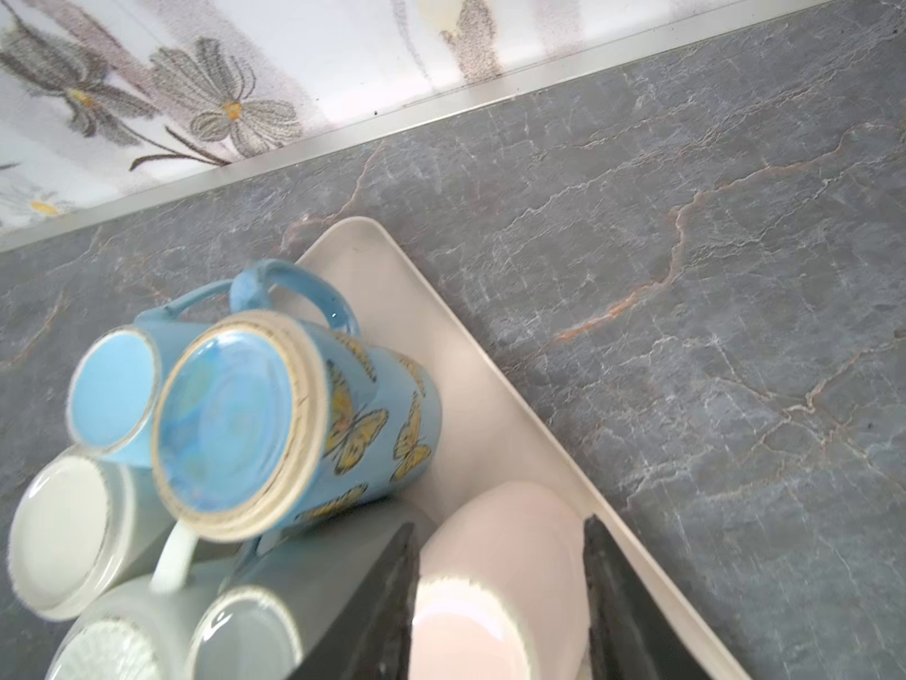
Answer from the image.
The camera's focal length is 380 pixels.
How far am I from the beige tray at column 496, row 445, measured at the fingertips (metres)?
My estimate: 0.139 m.
State whether the butterfly mug at column 300, row 416 appears left or right of the gripper.
left
Teleop check — nudging the hand 0.1 m forward, would it still be short of the butterfly mug at column 300, row 416? (Y/N)
N
